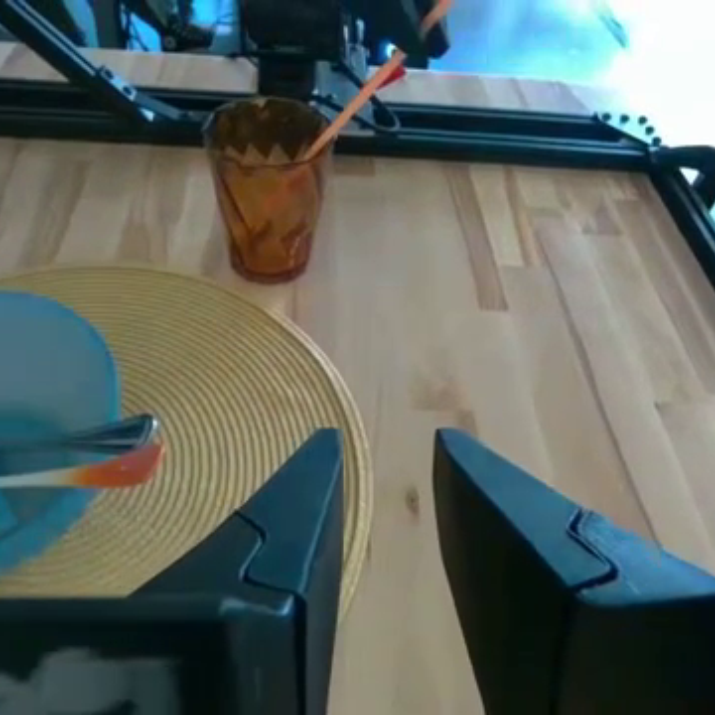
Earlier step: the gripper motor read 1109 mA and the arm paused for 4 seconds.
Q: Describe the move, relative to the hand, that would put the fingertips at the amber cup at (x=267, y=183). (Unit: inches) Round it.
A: 2in to the left, then 0in up, then 13in forward
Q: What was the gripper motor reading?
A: 1109 mA
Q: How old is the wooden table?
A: Can't tell from the photo
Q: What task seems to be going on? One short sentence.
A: A robot seems to be setting or clearing a table.
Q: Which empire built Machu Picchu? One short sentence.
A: The Inca Empire built Machu Picchu.
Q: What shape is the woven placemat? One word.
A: Round
